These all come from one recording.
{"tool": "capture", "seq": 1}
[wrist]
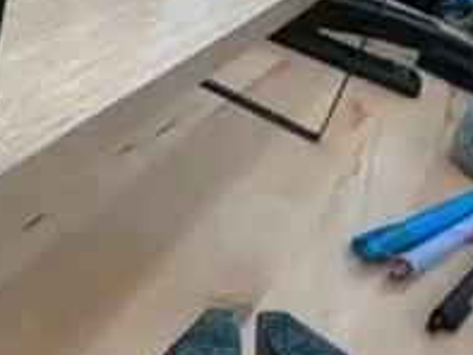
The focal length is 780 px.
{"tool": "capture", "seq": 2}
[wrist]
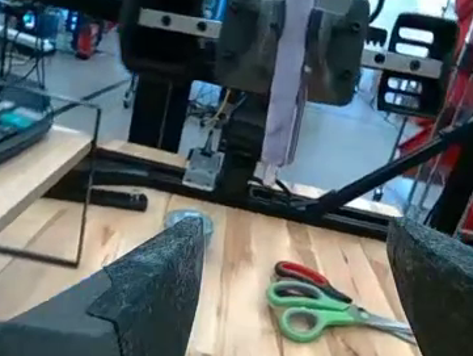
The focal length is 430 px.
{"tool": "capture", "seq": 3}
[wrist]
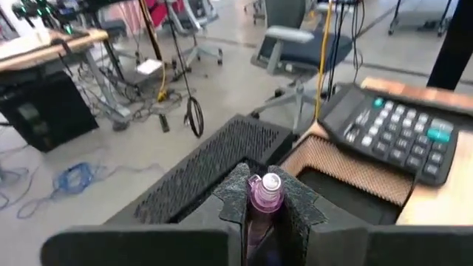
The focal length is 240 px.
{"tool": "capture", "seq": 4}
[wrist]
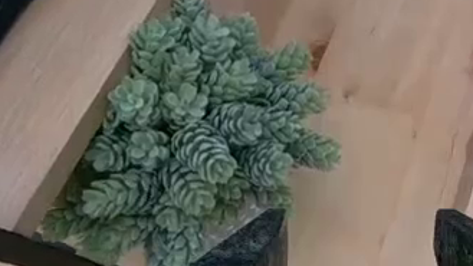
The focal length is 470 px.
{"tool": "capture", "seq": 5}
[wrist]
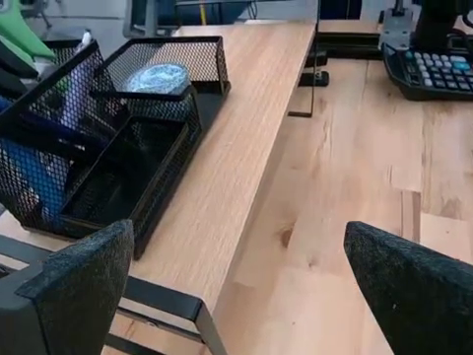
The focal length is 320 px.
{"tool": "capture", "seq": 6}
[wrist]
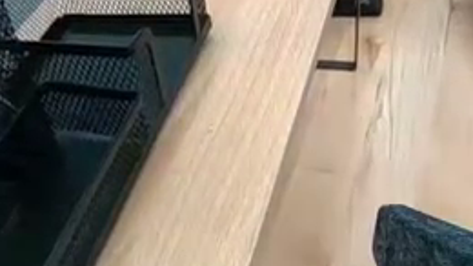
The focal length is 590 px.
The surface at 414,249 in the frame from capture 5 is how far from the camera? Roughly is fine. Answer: 0.08 m
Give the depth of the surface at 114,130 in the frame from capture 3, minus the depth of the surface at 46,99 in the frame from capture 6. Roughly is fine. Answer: 1.77 m
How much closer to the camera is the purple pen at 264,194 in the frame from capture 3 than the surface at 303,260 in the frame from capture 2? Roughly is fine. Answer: 0.51 m
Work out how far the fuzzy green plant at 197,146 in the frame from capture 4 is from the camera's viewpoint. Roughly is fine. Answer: 0.20 m
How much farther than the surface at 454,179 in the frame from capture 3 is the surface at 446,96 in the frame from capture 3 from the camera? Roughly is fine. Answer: 0.35 m
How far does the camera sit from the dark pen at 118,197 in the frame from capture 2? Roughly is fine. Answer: 0.61 m
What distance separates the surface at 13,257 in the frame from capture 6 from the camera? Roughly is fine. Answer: 0.23 m
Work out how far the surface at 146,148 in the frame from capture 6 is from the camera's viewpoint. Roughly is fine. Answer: 0.27 m
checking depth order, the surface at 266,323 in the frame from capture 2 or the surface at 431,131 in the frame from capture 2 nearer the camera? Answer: The surface at 266,323 in the frame from capture 2
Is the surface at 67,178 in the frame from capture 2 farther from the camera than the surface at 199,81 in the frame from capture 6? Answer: Yep
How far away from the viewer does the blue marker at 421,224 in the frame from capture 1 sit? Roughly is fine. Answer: 0.43 m
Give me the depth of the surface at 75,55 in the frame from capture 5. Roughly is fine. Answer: 0.20 m
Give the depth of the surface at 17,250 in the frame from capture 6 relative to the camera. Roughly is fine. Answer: 0.23 m
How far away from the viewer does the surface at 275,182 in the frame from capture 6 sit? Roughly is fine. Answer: 0.26 m
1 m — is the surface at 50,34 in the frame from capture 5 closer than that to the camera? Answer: Nope
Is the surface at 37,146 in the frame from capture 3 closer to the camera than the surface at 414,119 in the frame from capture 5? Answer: Nope
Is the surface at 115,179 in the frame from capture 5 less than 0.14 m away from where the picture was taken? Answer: Nope
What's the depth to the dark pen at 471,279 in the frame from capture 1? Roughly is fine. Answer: 0.41 m
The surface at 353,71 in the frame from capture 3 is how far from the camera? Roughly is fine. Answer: 2.38 m
